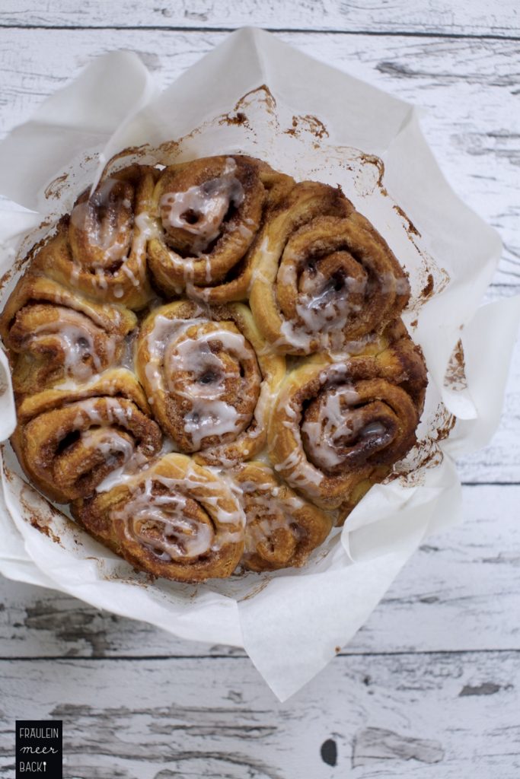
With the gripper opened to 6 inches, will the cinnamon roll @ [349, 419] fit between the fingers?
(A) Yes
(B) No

A

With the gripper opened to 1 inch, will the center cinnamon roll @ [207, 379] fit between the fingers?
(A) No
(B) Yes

A

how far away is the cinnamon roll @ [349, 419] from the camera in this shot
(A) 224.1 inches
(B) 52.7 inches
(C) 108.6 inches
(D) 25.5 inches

D

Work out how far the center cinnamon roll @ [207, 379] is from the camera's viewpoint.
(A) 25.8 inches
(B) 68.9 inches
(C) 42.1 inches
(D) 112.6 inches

A

